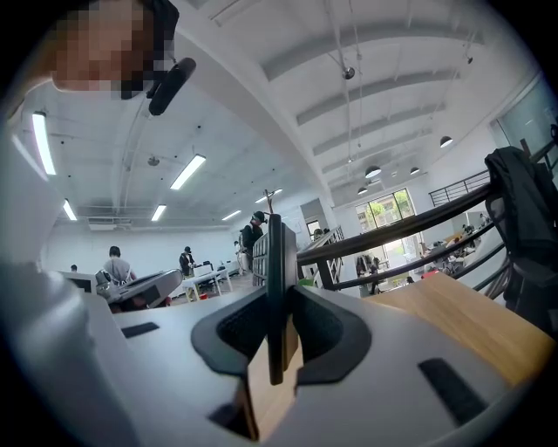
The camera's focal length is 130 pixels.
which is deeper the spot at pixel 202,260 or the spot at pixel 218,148 the spot at pixel 202,260
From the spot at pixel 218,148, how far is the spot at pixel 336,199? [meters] 6.18 metres
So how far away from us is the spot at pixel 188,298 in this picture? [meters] 3.25 metres
